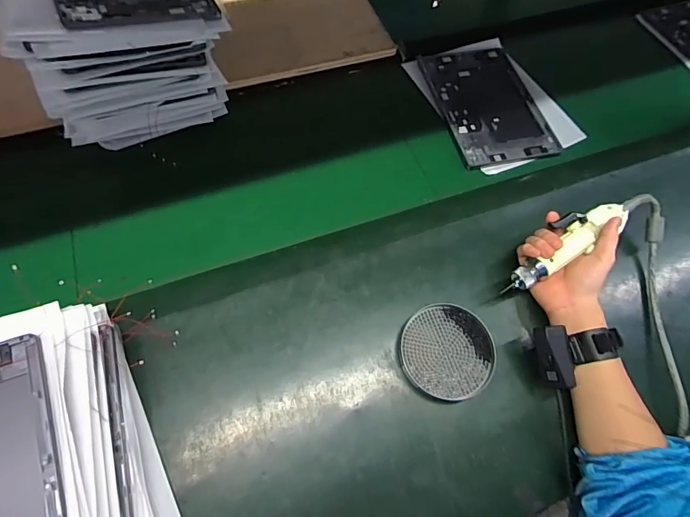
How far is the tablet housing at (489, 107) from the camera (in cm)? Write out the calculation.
Edge pixels: (418, 58), (561, 150)
Real size ≈ 29.1 cm
Apparent size = √((561 − 418)² + (150 − 58)²) = 170 px
Focal length ≈ 400 px
Depth = focal length × real size ÷ apparent size = 400 × 29.1 ÷ 170 = 68.5 cm
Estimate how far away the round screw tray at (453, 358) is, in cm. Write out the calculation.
Edge pixels: (448, 303), (449, 401)
Real size ≈ 12.2 cm
Apparent size = √((449 − 448)² + (401 − 303)²) = 98 px
Depth = focal length × real size ÷ apparent size = 400 × 12.2 ÷ 98 = 49.8 cm
